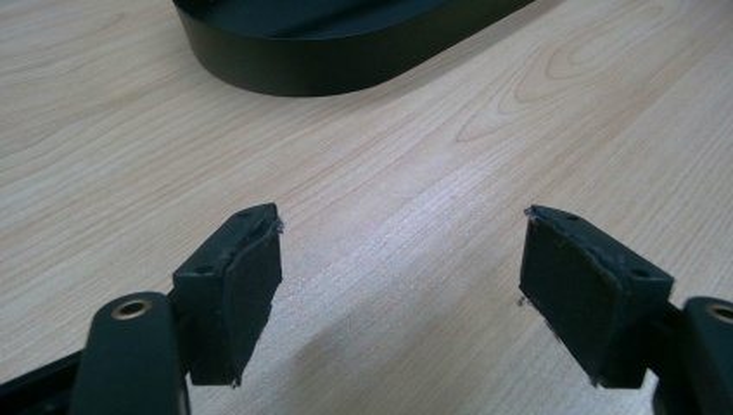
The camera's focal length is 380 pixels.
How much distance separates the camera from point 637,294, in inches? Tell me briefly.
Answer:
From where the picture was taken, point 637,294 is about 2.5 in away.
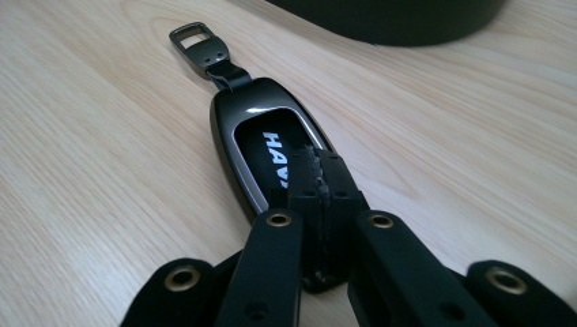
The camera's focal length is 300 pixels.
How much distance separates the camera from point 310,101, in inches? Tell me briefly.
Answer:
From where the picture was taken, point 310,101 is about 5.6 in away.
